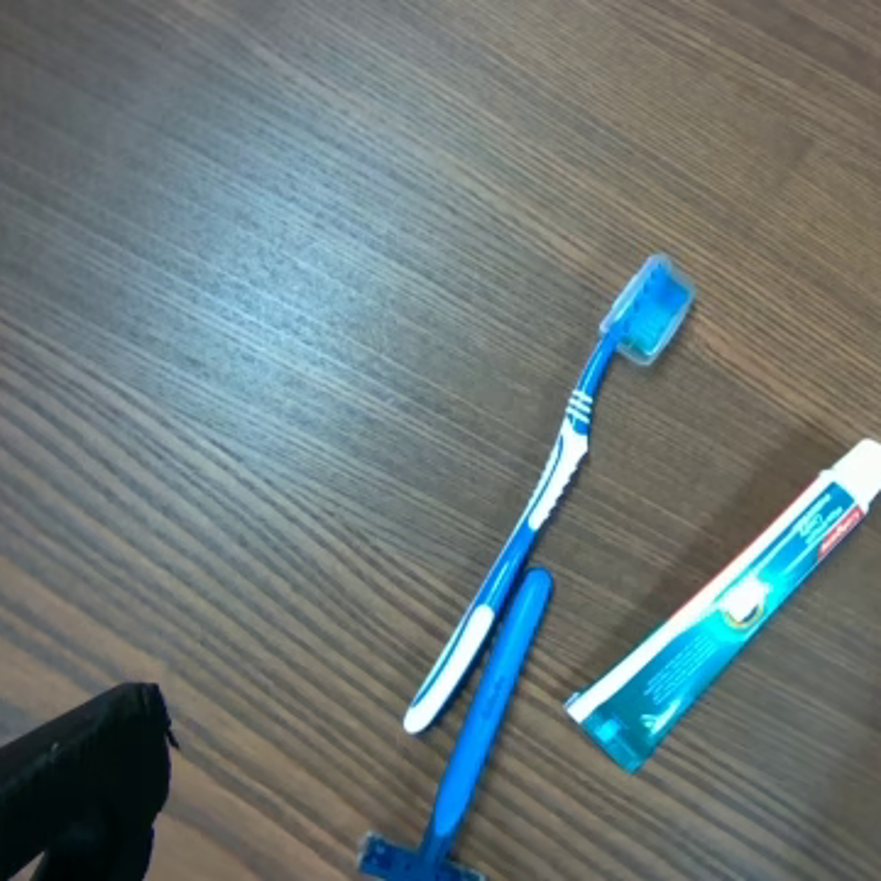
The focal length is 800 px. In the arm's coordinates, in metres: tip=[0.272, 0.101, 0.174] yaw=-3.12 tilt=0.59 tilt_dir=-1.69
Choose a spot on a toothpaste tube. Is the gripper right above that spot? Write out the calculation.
Toothpaste tube: at (632, 706)
Where the gripper would land: (499, 606)
Offset right in the image ≈ 0.046 m
Offset up in the image ≈ -0.033 m
Image right, in the arm's axes = (cos(yaw), sin(yaw)) = (cos(-3.12), sin(-3.12)) = (-1.000, -0.022)
Image up, in the arm's axes = (-sin(yaw), cos(yaw)) = (0.022, -1.000)
Move = offset right × image right + offset up × image up = 0.046 × (-1.000, -0.022) + (-0.033) × (0.022, -1.000) = (-0.047, 0.032) m
New position = tip + move = (0.272, 0.101) + (-0.047, 0.032) = (0.225, 0.133) m
Length of the move = √((-0.047)² + 0.032²) = 0.057 m
Lined up (within 0.02 m)? 0.057 ≥ 0.02, so no
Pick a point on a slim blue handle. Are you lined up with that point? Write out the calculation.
Slim blue handle: at (517, 627)
Where the gripper would land: (499, 606)
Offset right in the image ≈ 0.007 m
Offset up in the image ≈ -0.006 m
Image right, in the arm's axes = (cos(yaw), sin(yaw)) = (cos(-3.12), sin(-3.12)) = (-1.000, -0.022)
Image up, in the arm's axes = (-sin(yaw), cos(yaw)) = (0.022, -1.000)
Move = offset right × image right + offset up × image up = 0.007 × (-1.000, -0.022) + (-0.006) × (0.022, -1.000) = (-0.007, 0.006) m
New position = tip + move = (0.272, 0.101) + (-0.007, 0.006) = (0.265, 0.107) m
Length of the move = √((-0.007)² + 0.006²) = 0.009 m
Lined up (within 0.02 m)? 0.009 < 0.02, so yes
